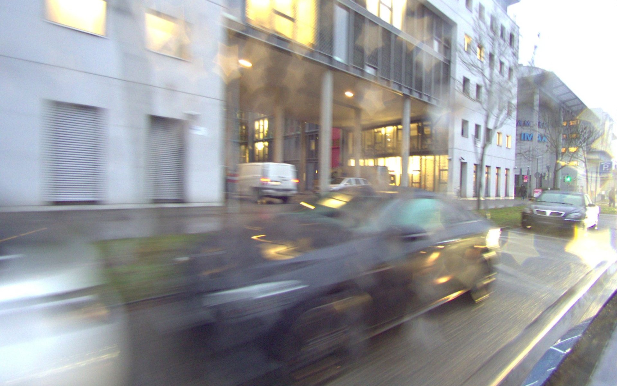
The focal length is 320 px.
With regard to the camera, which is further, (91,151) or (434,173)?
(434,173)

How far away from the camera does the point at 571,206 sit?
33.6ft

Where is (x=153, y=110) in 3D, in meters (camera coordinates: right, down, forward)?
(-5.20, -2.60, 10.98)

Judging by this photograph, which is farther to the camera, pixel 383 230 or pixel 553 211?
pixel 553 211

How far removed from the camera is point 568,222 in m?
10.2

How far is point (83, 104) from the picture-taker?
32.2 feet

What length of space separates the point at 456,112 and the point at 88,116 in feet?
82.0

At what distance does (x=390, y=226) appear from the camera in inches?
202

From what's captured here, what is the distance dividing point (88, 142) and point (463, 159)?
85.4 ft

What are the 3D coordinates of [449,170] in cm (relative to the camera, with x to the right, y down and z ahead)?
(1185, -148, 2605)

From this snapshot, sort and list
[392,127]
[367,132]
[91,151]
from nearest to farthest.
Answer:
[91,151]
[392,127]
[367,132]

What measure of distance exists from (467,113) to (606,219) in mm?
13887

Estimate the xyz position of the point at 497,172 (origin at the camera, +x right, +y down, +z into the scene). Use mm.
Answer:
(19164, -1638, 31613)

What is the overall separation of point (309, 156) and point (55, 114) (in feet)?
110

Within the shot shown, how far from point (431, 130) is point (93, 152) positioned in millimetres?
26504

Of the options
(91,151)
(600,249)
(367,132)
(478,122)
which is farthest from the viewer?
(367,132)

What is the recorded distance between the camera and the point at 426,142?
1205 inches

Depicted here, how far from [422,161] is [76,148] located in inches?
1056

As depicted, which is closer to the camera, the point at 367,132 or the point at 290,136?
the point at 367,132

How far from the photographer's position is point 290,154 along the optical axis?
45.0m

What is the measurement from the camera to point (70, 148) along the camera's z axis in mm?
9670

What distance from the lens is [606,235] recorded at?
10443 millimetres

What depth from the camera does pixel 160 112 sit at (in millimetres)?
11102
